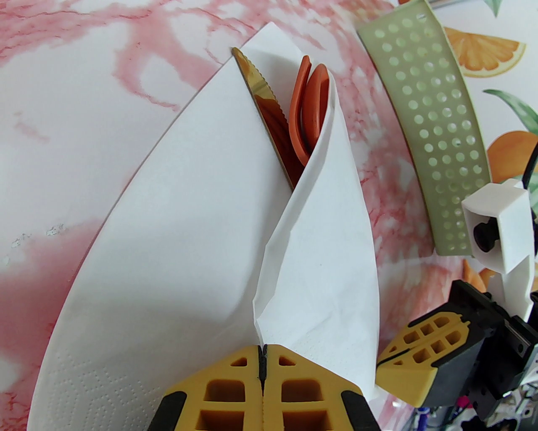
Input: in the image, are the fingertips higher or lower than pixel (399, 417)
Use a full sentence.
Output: The fingertips are higher in the image.
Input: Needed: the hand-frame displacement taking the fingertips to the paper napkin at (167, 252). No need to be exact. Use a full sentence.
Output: To bring the fingertips to the paper napkin at (167, 252), the gripper must move 2cm to the left, 4cm up and 1cm forward.
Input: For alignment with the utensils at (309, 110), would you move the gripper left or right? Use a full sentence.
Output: The utensils at (309, 110) is positioned to the gripper's right.
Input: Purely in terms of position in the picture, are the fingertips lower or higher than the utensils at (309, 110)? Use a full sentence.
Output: In the picture, the fingertips appear lower than the utensils at (309, 110).
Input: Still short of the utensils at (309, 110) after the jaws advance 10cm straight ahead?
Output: no
